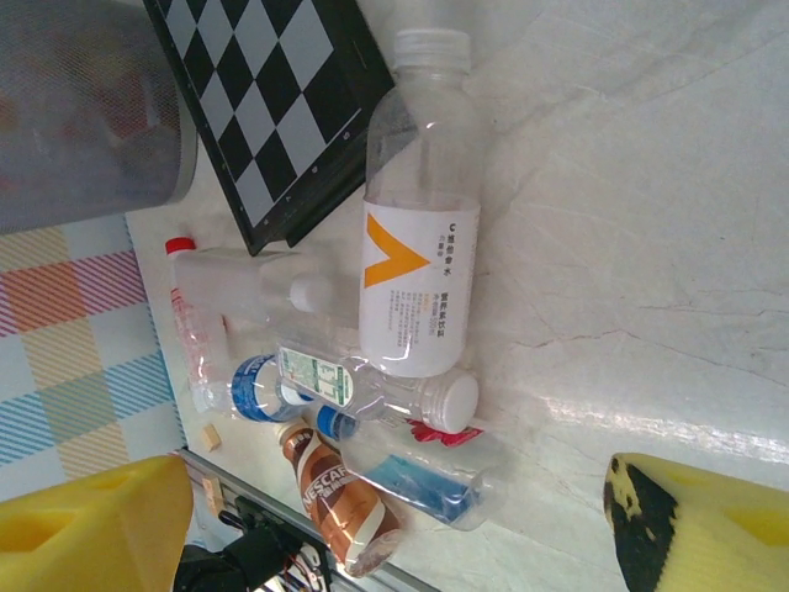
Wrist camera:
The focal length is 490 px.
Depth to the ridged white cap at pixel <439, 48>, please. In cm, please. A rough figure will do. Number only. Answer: 24
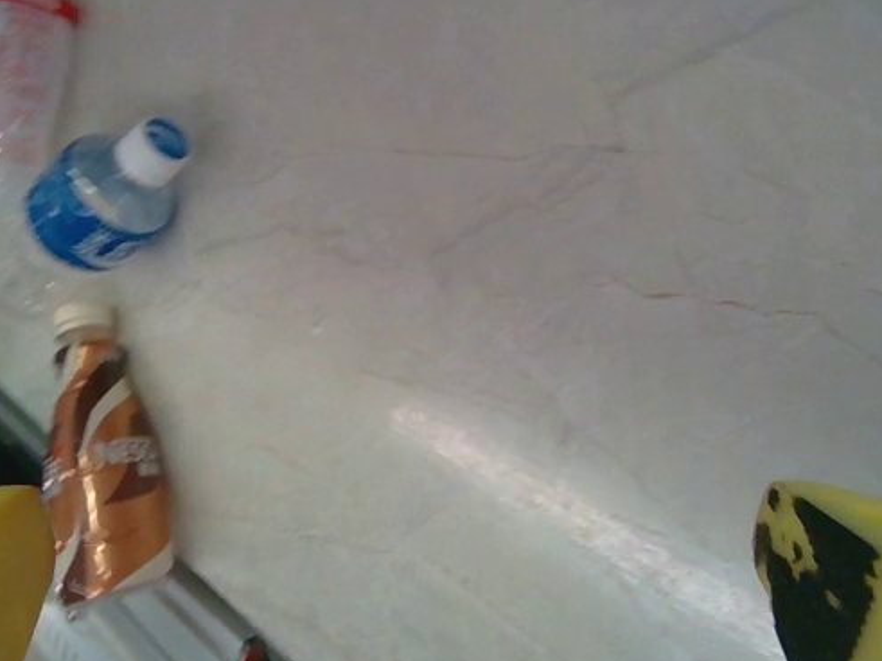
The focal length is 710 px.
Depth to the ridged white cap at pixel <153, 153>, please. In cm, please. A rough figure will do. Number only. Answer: 34
